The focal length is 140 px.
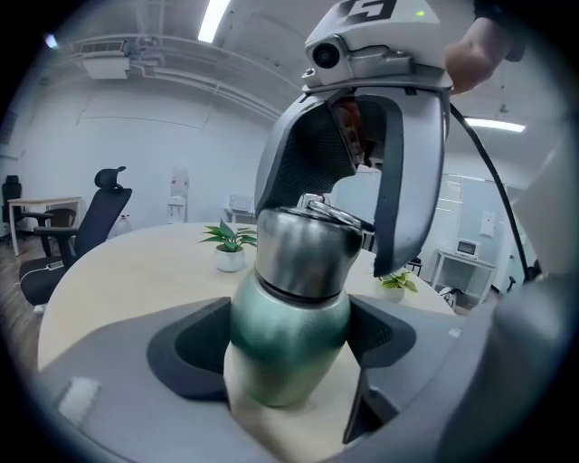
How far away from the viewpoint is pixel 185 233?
42.1 centimetres

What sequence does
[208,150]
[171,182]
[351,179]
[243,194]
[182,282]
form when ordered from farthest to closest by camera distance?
[351,179]
[243,194]
[208,150]
[171,182]
[182,282]

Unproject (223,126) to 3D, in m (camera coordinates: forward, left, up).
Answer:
(2.014, 1.183, 1.924)

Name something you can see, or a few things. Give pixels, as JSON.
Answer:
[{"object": "bottle", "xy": [288, 357]}]

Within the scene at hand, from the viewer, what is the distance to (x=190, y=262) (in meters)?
0.239

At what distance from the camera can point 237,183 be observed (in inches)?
96.28

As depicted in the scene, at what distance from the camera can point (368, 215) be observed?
326.2cm

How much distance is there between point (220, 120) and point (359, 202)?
3.761 metres

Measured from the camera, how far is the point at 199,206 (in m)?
2.105

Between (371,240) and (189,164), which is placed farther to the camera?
(371,240)

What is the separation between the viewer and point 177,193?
5.734 ft

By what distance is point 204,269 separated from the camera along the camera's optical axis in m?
0.229

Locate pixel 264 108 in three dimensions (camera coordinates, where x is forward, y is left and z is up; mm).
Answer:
(1953, 425, 2211)

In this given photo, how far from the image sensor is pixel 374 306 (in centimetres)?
8.0

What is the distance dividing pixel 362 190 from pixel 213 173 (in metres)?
3.592

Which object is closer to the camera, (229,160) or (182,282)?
(182,282)

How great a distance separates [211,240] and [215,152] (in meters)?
2.592

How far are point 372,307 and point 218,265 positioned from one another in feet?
0.790
